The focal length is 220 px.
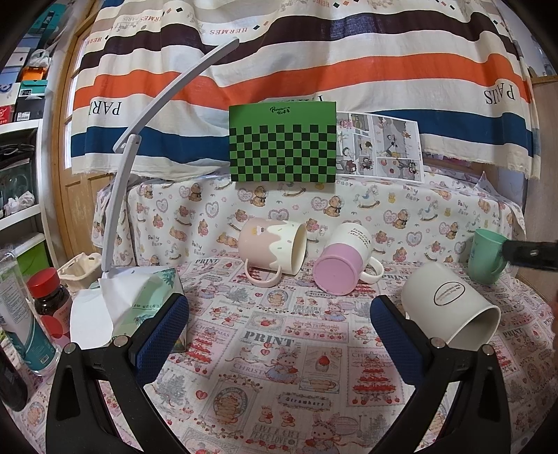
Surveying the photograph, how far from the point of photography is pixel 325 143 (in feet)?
0.999

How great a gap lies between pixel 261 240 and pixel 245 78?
31.7 cm

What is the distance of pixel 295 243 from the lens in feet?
1.025

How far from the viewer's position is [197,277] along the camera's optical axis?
0.337 meters

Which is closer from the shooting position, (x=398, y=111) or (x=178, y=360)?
(x=178, y=360)

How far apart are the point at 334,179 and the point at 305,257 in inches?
5.99

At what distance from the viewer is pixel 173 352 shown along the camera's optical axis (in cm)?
17.6

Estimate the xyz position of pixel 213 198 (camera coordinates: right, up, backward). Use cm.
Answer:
(-12.3, 6.6, -39.2)

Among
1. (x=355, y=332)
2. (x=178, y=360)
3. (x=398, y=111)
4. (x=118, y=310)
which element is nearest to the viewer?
(x=118, y=310)

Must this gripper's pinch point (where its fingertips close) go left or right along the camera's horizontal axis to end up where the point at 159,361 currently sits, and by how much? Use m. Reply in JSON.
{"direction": "left", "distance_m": 0.049}

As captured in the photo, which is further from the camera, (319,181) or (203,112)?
(203,112)

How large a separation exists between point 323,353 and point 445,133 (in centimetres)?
50.3

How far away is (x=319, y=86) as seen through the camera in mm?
402

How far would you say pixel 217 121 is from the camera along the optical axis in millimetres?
377

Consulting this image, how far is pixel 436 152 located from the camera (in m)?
0.369

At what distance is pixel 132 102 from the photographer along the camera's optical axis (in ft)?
1.060

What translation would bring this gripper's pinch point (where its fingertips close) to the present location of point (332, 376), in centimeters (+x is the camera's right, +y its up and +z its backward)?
(5.0, -9.5, -2.8)

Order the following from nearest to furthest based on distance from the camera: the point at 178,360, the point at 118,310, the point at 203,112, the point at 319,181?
1. the point at 118,310
2. the point at 178,360
3. the point at 319,181
4. the point at 203,112

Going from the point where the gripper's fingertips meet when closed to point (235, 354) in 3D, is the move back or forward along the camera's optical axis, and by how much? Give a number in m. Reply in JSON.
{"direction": "forward", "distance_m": 0.055}

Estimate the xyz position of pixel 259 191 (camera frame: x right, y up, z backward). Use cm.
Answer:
(-3.3, 7.3, -37.3)

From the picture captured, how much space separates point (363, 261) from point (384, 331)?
210 millimetres

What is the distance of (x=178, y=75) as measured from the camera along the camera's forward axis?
298 mm

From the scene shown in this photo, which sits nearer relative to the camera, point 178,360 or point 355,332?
point 178,360

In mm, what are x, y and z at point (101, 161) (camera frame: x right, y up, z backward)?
(-415, 170, -357)

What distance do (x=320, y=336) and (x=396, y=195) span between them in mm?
269

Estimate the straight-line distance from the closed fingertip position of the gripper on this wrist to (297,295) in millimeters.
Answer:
167

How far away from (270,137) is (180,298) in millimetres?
287
